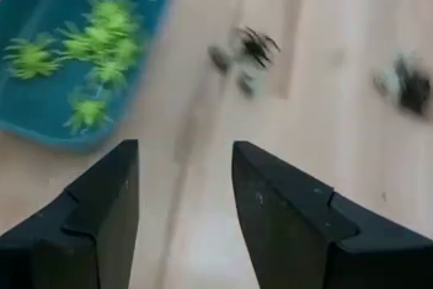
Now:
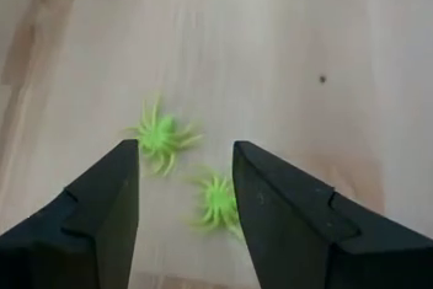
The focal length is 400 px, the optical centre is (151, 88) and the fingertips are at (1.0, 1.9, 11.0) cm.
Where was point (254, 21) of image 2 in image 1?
[342, 144]
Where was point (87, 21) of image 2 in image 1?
[231, 123]
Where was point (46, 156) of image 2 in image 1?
[206, 221]
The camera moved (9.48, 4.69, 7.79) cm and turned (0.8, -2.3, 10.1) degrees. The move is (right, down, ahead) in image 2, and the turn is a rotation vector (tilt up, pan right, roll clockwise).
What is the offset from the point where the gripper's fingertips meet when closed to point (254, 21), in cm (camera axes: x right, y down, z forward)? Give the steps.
Same point in image 1: (342, 144)
Lens distortion: small
Without the rotation = (342, 144) rotated by (-0.8, 2.3, -10.1) degrees = (370, 114)
Shift in x = 370 − 254 = 116 px
Pixels from centre = 370 − 151 = 219 px
Depth = (focal length × move right − pixels from centre × move ahead) / shift = (400 × 9.48 − 219 × 7.79) / 116 = (3792 − 1706.01) / 116 = 2085.99 / 116 = 18.0 cm
Right of the camera = (x − centre x) × depth / focal length = (254 − 151) × 18.0 / 400 = 4.6 cm
Down from the camera = (y − centre y) × depth / focal length = (21 − 88) × 18.0 / 400 = -3.0 cm
From the fingertips = (right, down, depth) − fingertips = (4.6, -3.0, 18.0) − (1.0, 1.9, 11.0) = (3.6, -4.9, 7.0) cm
Would closing now pinch that exact spot? no
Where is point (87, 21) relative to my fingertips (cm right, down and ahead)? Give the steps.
Same point in image 1: (231, 123)
Lens distortion: small
Without the rotation = (231, 123) rotated by (-0.8, 2.3, -10.1) degrees = (253, 113)
Shift in x = 253 − 87 = 166 px
Pixels from centre = 253 − 151 = 102 px
Depth = (focal length × move right − pixels from centre × move ahead) / shift = (400 × 9.48 − 102 × 7.79) / 166 = (3792 − 794.58) / 166 = 2997.42 / 166 = 18.1 cm
Right of the camera = (x − centre x) × depth / focal length = (87 − 151) × 18.1 / 400 = -2.9 cm
Down from the camera = (y − centre y) × depth / focal length = (21 − 88) × 18.1 / 400 = -3.0 cm
From the fingertips = (right, down, depth) − fingertips = (-2.9, -3.0, 18.1) − (1.0, 1.9, 11.0) = (-3.9, -4.9, 7.1) cm
Would closing now pinch that exact spot? no
